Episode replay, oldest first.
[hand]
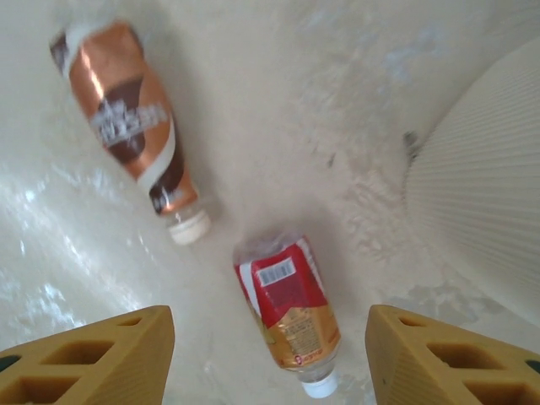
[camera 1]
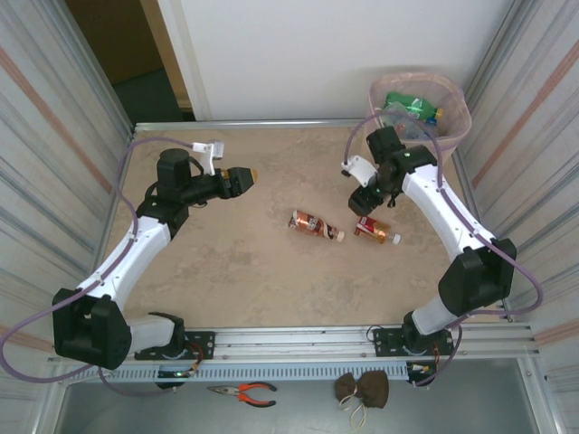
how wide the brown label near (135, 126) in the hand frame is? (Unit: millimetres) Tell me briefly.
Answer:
Close to 53 mm.
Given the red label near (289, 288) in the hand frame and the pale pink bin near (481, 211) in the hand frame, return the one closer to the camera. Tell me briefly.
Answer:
The pale pink bin sits closer.
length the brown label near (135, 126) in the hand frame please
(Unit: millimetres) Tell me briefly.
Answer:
Looks like 125 mm.
